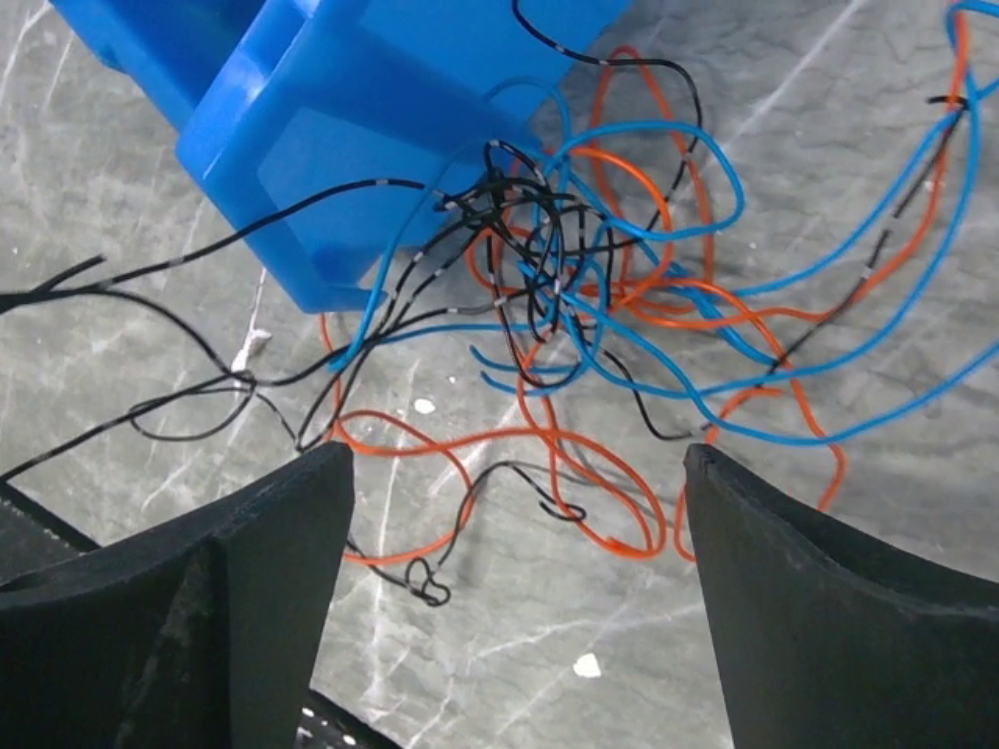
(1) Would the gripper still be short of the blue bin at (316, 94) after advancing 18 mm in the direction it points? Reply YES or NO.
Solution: YES
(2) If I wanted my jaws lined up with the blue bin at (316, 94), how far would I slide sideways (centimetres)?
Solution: left 3.7
